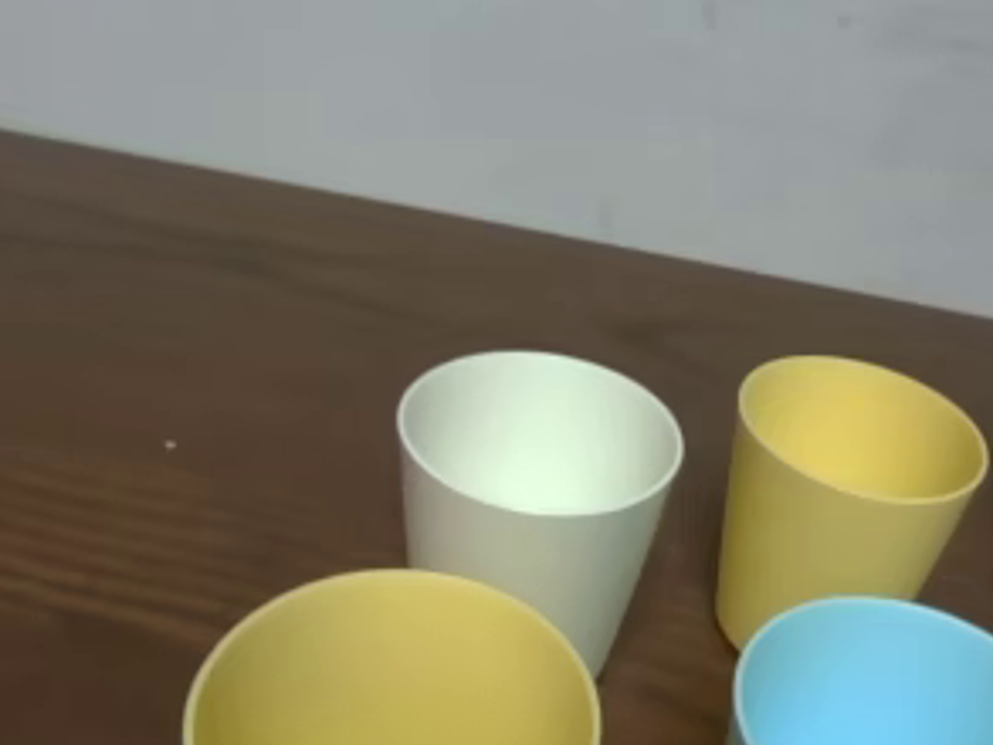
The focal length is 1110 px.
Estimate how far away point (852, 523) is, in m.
0.304
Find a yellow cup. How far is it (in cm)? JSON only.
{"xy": [855, 452], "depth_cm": 36.5}
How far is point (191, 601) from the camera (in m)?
0.339
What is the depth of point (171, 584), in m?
0.343
